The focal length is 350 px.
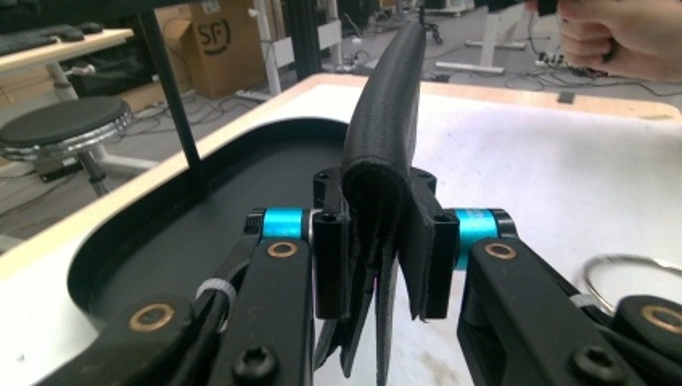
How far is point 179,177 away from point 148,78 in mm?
2659

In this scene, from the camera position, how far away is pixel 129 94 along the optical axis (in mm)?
2408

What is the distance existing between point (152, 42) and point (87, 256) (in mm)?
172

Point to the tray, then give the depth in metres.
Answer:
(145,242), 0.302 metres

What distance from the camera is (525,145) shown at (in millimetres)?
388

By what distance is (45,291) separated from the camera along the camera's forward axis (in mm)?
269

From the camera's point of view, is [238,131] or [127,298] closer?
[127,298]

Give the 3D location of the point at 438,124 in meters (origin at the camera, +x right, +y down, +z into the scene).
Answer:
(0.125, -0.088, 0.448)

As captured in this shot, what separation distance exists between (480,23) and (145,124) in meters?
3.376

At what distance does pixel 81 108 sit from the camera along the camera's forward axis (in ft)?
3.250

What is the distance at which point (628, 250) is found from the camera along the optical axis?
9.98 inches

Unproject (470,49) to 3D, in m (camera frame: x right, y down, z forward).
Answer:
(1.125, -1.255, 3.025)

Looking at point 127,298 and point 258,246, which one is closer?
point 258,246

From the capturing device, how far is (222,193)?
1.166 feet

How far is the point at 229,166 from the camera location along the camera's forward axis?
0.387 metres

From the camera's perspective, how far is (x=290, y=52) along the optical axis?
2.207 metres

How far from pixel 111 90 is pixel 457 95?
2.576 metres

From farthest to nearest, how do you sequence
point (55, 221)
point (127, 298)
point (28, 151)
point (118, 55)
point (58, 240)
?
point (118, 55) → point (55, 221) → point (28, 151) → point (58, 240) → point (127, 298)
